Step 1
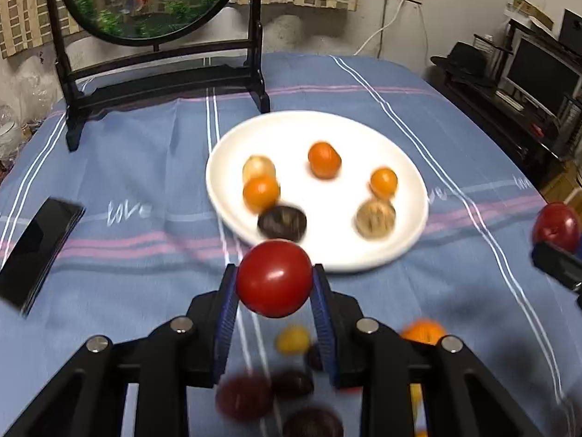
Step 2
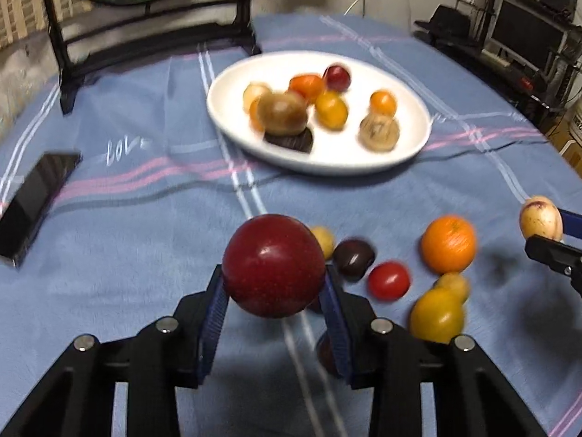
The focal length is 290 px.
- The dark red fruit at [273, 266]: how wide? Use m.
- 0.040 meters.
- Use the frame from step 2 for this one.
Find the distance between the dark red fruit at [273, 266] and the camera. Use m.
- 0.098 meters.
